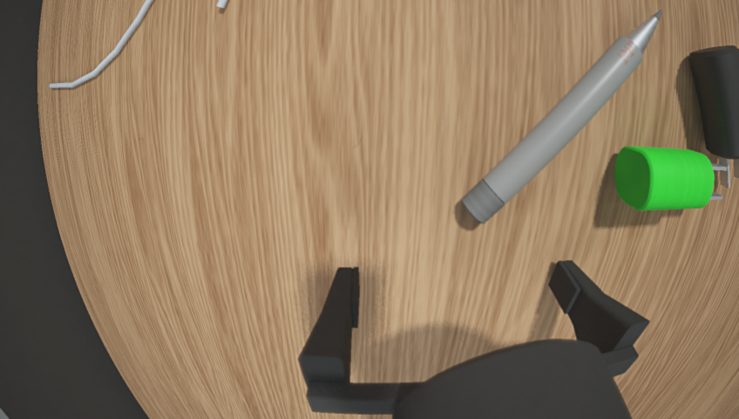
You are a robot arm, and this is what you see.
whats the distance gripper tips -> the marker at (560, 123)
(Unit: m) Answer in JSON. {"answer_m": 0.07}
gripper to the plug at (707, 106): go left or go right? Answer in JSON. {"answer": "right"}
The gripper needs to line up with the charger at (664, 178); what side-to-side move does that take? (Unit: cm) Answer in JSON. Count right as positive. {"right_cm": 6}
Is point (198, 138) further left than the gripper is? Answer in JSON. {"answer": true}
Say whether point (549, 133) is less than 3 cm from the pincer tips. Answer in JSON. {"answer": false}
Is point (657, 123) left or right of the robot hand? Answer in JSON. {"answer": "right"}
